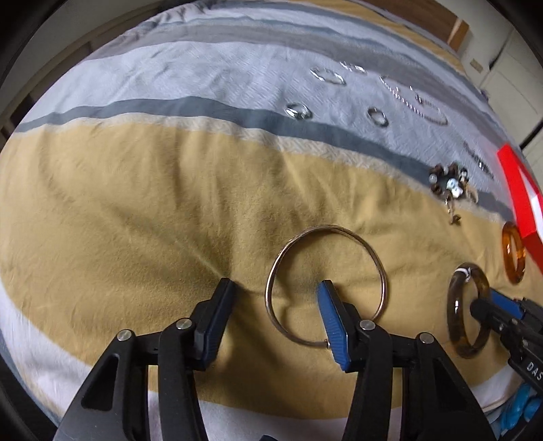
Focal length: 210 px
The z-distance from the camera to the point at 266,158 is 11.7 cm.
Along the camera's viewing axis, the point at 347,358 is 6.1 cm out.
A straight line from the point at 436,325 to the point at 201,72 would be 28.4 cm long.
